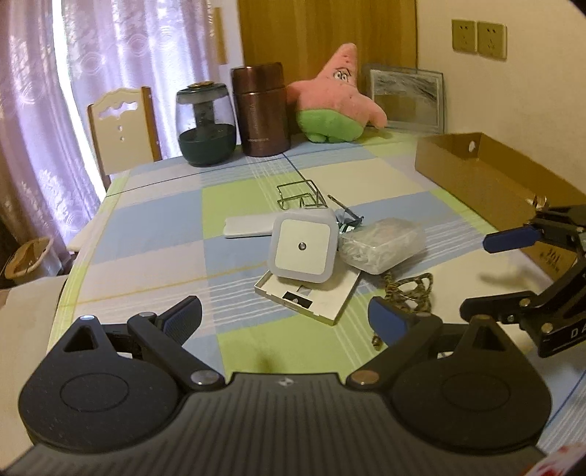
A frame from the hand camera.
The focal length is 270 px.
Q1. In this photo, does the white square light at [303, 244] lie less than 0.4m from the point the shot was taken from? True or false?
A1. True.

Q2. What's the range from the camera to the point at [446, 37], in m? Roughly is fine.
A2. Roughly 0.48m.

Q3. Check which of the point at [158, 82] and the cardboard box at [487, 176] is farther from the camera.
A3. The point at [158, 82].

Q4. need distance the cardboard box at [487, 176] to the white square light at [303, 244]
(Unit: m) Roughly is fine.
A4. Roughly 0.28m.

